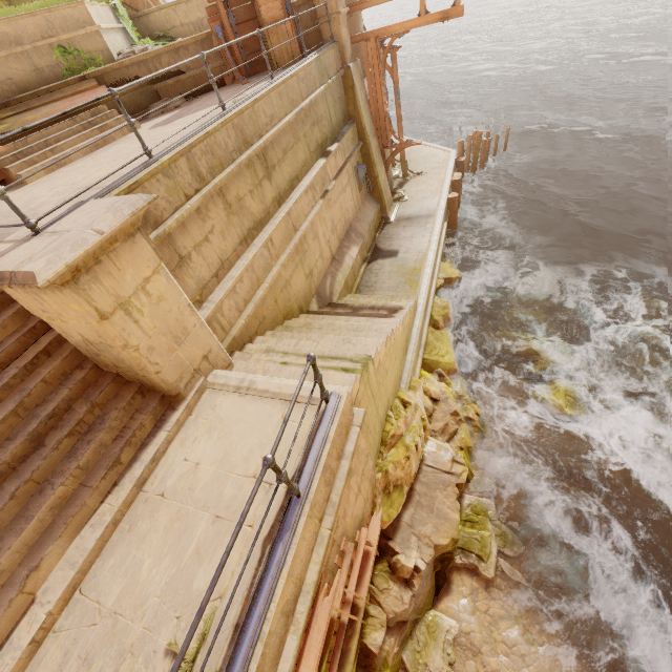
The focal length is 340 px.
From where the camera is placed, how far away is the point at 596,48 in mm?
31016

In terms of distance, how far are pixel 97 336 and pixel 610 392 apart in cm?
1133

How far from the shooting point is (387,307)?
905 centimetres

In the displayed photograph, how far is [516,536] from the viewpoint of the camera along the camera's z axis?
23.2 ft

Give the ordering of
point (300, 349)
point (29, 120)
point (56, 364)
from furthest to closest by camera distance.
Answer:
point (29, 120) → point (300, 349) → point (56, 364)

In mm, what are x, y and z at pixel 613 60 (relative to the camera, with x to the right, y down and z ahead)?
(23015, -22841, 27844)

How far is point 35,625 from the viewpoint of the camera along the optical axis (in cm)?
327

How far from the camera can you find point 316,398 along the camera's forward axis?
446 centimetres

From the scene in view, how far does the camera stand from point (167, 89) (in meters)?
9.64

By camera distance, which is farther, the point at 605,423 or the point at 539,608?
the point at 605,423

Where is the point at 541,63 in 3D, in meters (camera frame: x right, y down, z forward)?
(19.54, -25.94, 31.98)

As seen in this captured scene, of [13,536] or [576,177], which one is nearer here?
[13,536]

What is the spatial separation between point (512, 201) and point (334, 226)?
38.5 feet

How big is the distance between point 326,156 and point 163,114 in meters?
4.46

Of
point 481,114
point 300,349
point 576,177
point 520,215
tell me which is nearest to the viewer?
point 300,349

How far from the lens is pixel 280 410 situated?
178 inches

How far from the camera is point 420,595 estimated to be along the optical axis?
6.10 m

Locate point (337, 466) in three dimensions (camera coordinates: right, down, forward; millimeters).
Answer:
(21, 1717, 4414)

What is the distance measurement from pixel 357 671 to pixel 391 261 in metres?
10.5

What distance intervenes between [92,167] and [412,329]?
8013 mm

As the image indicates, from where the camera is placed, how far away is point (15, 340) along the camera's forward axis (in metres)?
4.55

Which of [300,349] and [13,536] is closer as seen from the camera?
[13,536]

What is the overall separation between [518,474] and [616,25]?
50.8m
